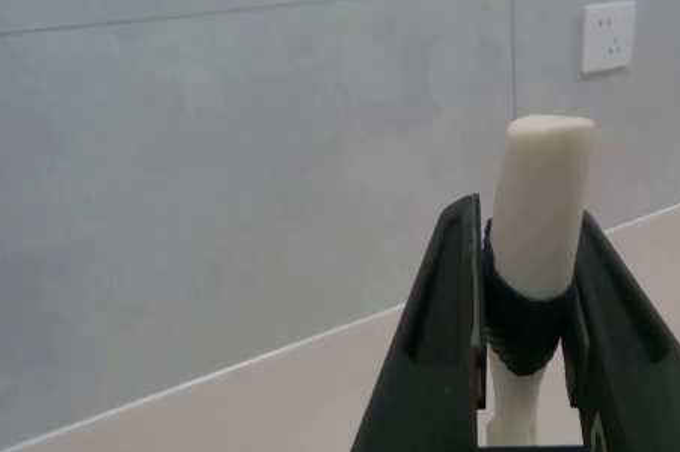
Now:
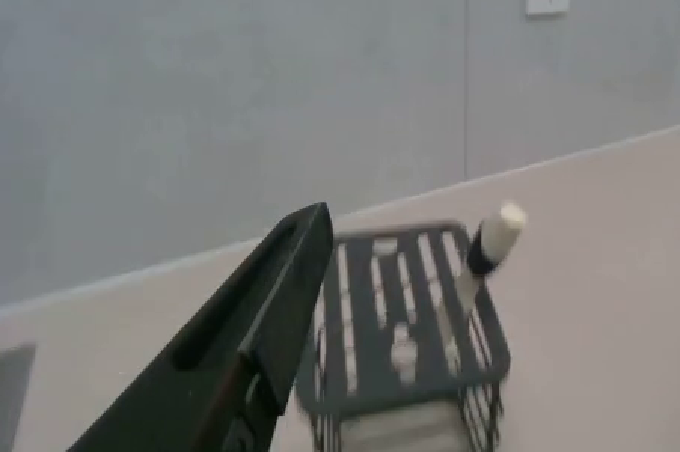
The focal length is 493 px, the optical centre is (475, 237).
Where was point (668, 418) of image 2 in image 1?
out of view
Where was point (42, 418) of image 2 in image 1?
out of view
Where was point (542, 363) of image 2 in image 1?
out of view
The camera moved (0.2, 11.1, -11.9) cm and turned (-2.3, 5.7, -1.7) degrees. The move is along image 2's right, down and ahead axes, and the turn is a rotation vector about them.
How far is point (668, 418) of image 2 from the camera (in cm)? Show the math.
Same point in image 1: out of view, so can't triangulate
Depth ≈ 48.8 cm
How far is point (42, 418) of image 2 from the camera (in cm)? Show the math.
Same point in image 1: out of view, so can't triangulate
Depth ≈ 46.4 cm
